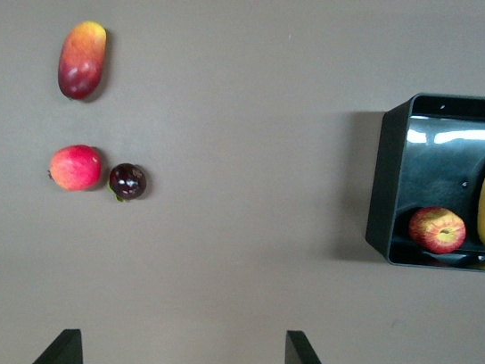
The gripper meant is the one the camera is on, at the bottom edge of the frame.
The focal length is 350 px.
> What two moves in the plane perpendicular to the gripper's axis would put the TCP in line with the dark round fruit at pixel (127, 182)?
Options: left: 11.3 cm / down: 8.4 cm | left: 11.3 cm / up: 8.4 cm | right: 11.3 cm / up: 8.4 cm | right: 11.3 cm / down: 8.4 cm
left: 11.3 cm / up: 8.4 cm
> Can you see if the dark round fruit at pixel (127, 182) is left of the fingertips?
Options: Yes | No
Yes
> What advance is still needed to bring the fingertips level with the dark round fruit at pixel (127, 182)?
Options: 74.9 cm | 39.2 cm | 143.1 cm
39.2 cm
